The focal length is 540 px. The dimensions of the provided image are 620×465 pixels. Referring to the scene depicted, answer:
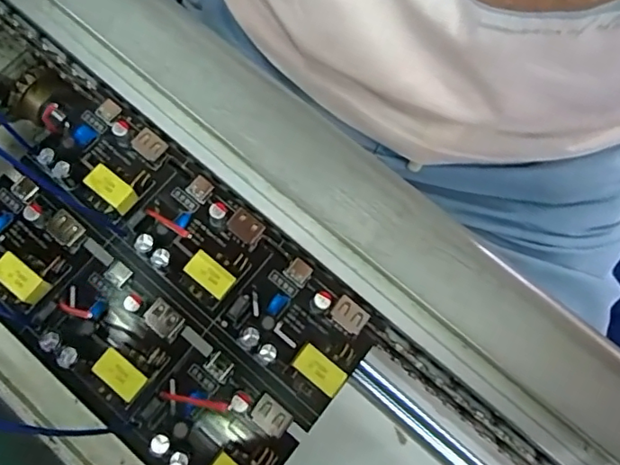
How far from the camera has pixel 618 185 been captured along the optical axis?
39.1 cm

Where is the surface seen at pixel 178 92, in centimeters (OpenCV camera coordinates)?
(-5.4, -5.8, 21.5)

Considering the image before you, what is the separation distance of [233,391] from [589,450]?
129mm

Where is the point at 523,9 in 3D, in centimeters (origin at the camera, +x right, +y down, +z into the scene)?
(8.3, -8.8, 21.6)

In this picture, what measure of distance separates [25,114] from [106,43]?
0.099 metres

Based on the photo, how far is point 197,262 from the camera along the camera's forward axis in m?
0.200

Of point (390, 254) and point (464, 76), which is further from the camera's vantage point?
point (464, 76)

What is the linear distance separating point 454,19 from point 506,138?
10.3 centimetres

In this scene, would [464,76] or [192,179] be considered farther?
[464,76]

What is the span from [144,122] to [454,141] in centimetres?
18.8

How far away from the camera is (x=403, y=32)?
0.263 m

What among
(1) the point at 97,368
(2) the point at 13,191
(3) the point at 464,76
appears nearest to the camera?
(1) the point at 97,368

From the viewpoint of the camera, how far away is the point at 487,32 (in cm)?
23.5

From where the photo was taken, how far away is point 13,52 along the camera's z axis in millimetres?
328

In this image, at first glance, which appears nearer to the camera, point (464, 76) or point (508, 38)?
point (508, 38)

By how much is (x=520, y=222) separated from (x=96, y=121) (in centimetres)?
29.7

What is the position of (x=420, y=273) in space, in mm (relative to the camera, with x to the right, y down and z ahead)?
(40, 15, 209)

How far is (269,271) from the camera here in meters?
0.216

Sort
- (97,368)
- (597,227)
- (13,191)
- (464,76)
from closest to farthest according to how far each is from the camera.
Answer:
1. (97,368)
2. (13,191)
3. (464,76)
4. (597,227)

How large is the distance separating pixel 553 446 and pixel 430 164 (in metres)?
0.188

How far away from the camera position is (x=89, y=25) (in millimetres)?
218

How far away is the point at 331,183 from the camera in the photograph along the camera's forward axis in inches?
8.37

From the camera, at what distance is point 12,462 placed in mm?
176
